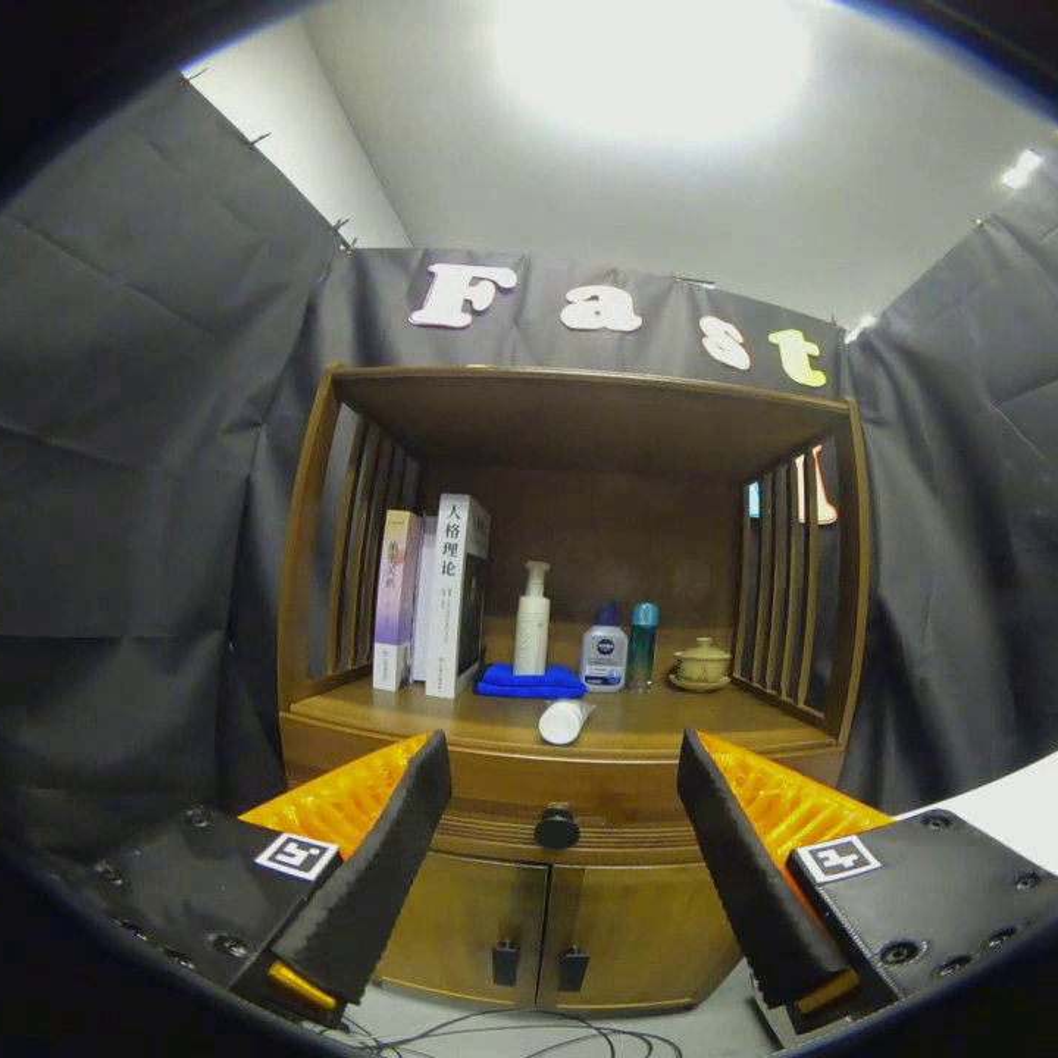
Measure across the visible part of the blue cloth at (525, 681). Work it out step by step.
Physical size ≈ 12.8 cm
Edge pixels: (480, 679), (584, 684)
Size in the image = √((584 - 480)² + (684 - 679)²) = 104 px
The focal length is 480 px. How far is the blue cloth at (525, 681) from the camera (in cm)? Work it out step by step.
Distance = focal length × physical size / size in the image = 480 × 12.8 / 104 = 59.1 cm
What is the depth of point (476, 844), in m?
0.350
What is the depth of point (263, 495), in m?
0.867
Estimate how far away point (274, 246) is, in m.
0.855
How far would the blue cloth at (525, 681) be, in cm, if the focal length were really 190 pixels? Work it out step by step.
Distance = focal length × physical size / size in the image = 190 × 12.8 / 104 = 23.4 cm
